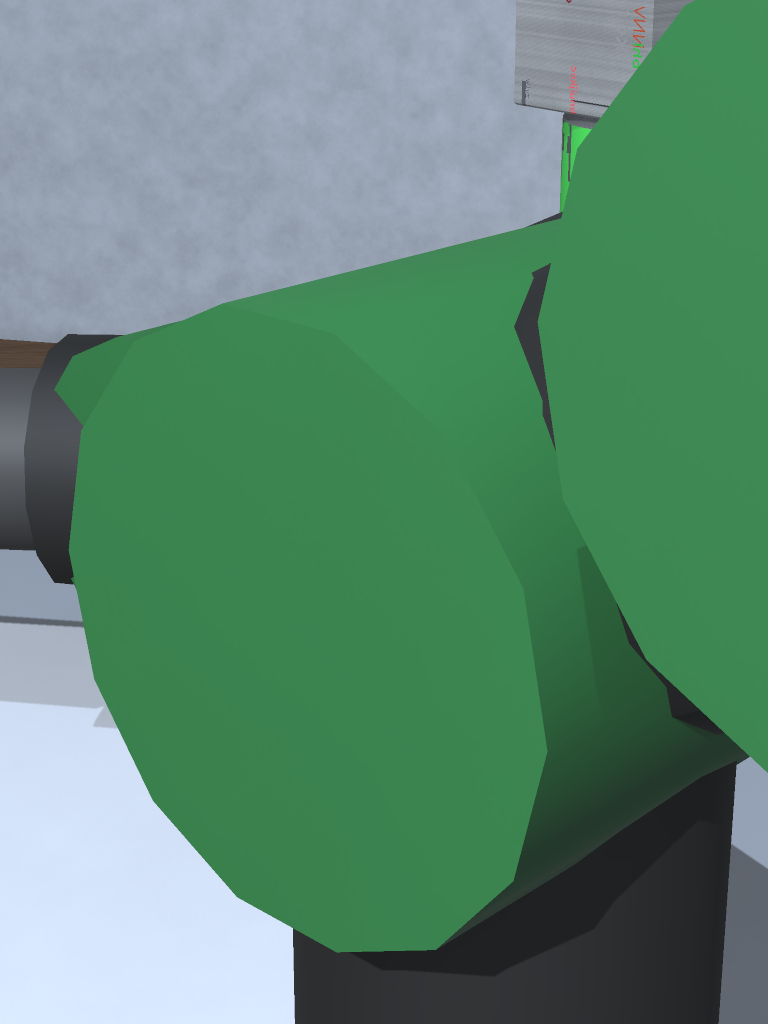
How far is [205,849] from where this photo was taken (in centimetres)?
32.4

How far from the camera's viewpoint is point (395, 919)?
11.58 inches

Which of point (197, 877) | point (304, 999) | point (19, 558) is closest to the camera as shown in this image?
point (304, 999)

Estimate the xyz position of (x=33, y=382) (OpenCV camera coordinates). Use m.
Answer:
(-0.107, -0.039, 0.598)

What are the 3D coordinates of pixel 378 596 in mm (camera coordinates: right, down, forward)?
(-1, 12, 278)

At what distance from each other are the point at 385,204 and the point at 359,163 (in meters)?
0.085

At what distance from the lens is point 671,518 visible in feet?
0.780

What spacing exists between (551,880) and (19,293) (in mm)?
3529

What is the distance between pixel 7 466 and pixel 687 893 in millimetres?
317

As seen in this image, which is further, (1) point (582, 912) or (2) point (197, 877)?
(2) point (197, 877)

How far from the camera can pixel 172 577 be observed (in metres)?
0.310

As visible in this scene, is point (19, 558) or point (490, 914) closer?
point (490, 914)

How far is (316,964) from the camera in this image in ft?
1.123

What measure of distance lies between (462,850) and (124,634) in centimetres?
7.5

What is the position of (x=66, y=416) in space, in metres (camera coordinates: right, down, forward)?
(-0.093, -0.028, 0.575)

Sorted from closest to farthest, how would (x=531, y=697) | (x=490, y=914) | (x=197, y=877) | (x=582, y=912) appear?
(x=531, y=697), (x=490, y=914), (x=582, y=912), (x=197, y=877)

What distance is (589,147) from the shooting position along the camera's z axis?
232 mm

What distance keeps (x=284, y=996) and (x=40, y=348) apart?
3.300m

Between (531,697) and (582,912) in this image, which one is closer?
(531,697)

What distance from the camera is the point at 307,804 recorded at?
302mm

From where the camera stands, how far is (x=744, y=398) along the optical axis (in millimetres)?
226

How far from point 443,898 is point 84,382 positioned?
31.2cm

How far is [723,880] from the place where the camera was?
341 millimetres
